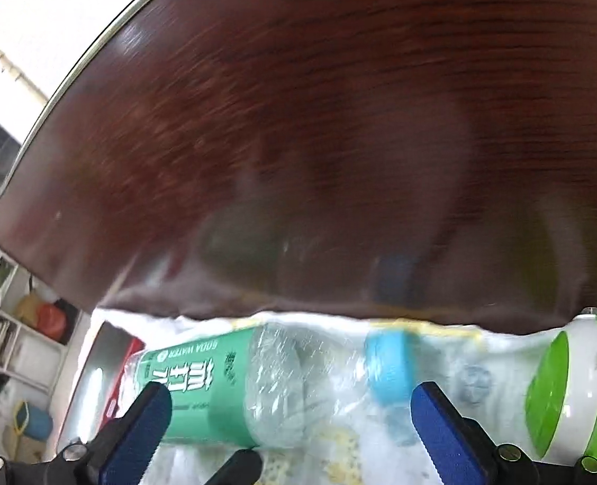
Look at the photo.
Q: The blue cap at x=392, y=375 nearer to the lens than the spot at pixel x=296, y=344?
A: Yep.
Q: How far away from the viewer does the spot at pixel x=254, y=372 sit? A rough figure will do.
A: Approximately 0.12 m.
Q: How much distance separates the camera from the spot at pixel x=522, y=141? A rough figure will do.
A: Approximately 0.05 m.
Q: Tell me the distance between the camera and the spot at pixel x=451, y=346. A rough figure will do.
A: Approximately 0.12 m.
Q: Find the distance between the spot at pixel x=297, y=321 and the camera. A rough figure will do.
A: Approximately 0.15 m.
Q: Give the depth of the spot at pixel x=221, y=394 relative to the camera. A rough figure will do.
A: Approximately 0.12 m.
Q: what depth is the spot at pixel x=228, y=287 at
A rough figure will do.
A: Approximately 0.15 m.
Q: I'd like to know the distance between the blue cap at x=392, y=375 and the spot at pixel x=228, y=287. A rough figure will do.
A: Approximately 0.08 m.
